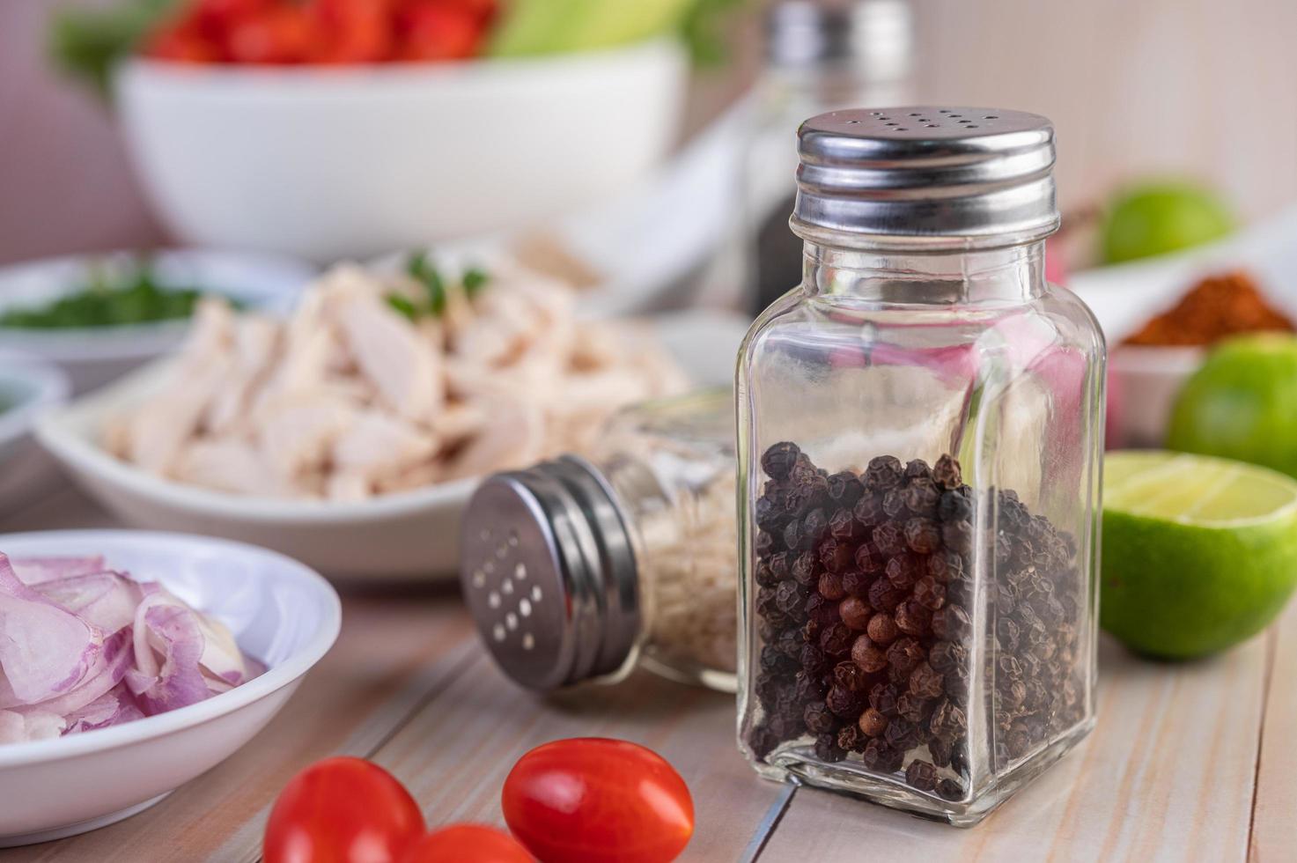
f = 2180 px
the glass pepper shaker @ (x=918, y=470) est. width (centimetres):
5.7
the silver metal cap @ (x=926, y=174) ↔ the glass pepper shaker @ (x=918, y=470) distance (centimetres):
4.7
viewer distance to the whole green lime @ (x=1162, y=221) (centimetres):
65.1
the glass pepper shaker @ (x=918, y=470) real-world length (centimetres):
11.3
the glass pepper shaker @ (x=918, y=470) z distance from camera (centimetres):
34.5
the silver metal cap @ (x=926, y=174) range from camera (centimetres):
33.4
